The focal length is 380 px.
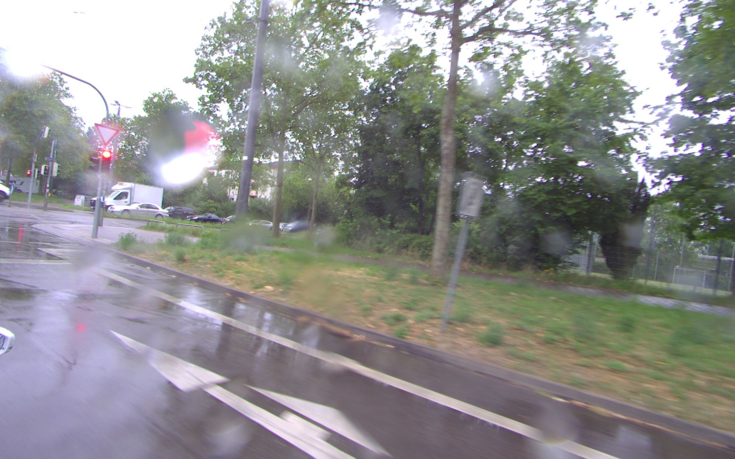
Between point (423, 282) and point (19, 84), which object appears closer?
point (423, 282)

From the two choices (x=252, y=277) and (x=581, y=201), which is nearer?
(x=252, y=277)

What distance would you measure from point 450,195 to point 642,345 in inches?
178

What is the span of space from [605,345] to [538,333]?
934 mm

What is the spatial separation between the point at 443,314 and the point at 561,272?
11014mm

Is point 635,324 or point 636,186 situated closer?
point 635,324

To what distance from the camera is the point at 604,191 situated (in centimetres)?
1332

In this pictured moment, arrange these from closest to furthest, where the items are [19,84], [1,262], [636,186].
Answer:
[1,262] < [636,186] < [19,84]

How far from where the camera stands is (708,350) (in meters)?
5.90

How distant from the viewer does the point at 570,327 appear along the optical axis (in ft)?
21.5

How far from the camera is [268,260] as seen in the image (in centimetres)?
1097

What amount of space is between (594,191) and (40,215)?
26.8 m

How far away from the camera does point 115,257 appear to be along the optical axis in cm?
1055

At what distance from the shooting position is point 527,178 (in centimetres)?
1525

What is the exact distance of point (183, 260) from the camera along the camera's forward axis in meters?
9.94

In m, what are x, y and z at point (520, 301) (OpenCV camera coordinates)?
(3.30, 1.28, 8.22)

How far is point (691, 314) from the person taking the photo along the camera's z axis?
26.2 feet

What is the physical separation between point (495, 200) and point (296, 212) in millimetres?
65655

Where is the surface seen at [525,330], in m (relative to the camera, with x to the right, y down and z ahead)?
(2.59, 1.45, 6.28)

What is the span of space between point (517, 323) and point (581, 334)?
3.10ft

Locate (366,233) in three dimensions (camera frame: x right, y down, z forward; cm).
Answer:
(-14, -36, 2075)

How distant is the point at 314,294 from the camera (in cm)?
771

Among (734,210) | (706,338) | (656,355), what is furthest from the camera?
(734,210)
